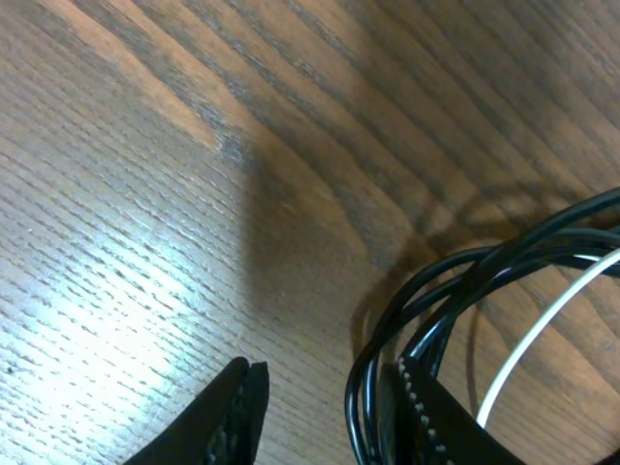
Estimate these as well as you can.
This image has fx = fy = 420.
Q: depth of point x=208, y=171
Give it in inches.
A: 5.3 inches
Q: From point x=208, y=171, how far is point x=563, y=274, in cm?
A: 13.6 centimetres
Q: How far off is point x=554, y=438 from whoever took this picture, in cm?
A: 16.8 centimetres
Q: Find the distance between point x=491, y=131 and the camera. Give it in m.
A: 0.144 metres
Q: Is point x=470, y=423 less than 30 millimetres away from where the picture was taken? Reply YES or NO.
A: NO
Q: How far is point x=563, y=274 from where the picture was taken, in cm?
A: 15.7 centimetres
